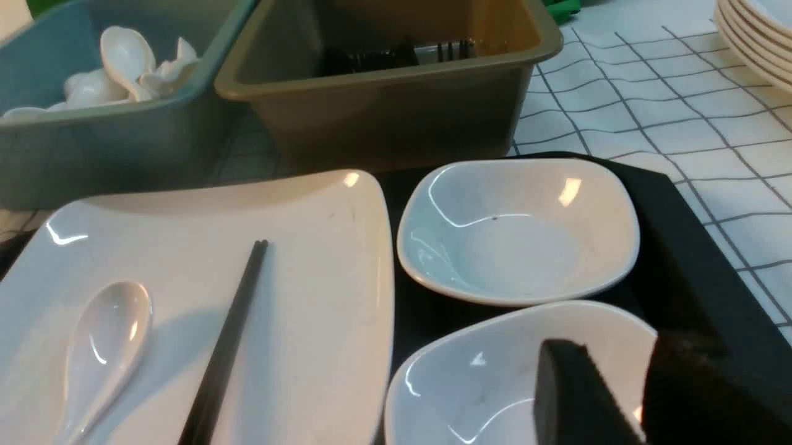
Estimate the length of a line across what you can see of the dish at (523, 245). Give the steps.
Actual size ≈ 13.4 cm
Opposite edges: (397, 235), (638, 230)
Apparent size = √((638 − 397)² + (235 − 230)²) = 241 px
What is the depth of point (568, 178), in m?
0.37
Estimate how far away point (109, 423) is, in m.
0.28
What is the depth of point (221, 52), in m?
0.43
